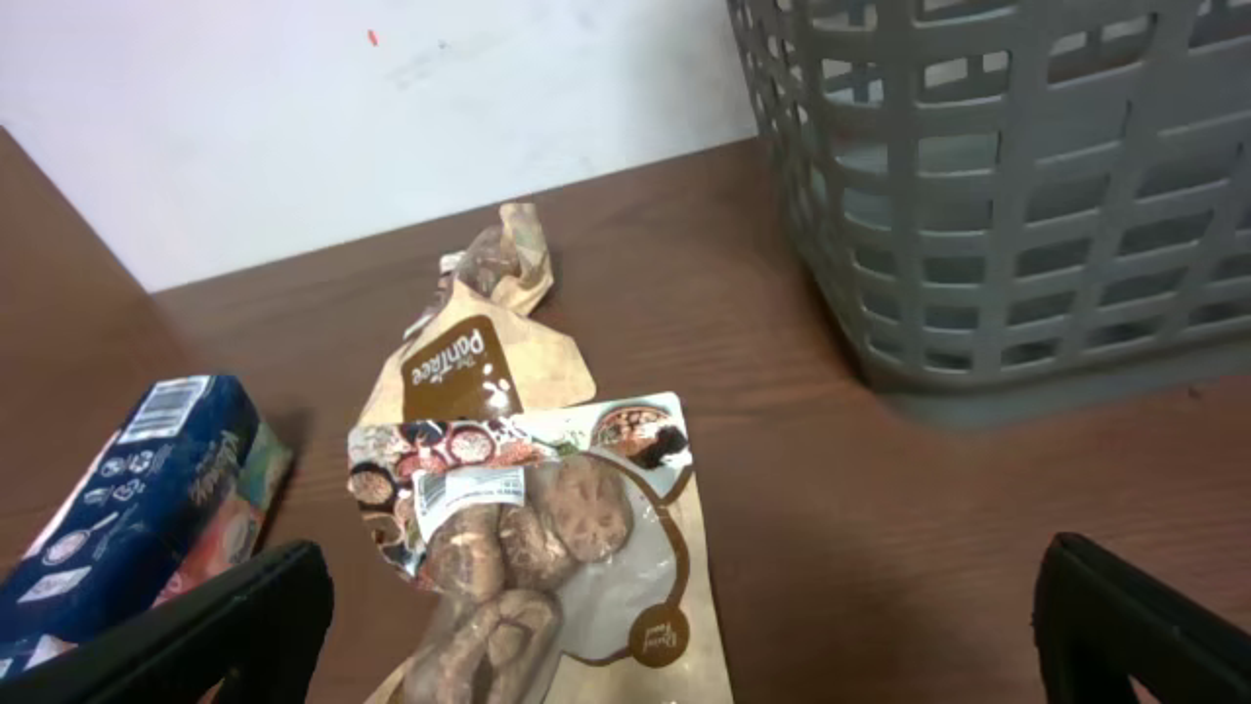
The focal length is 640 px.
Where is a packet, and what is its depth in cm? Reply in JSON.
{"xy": [536, 517], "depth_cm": 25.7}
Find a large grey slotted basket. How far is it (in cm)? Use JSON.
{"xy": [1005, 137], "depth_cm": 17.4}
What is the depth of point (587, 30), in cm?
54.0
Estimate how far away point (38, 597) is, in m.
0.25
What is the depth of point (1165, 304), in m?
0.22
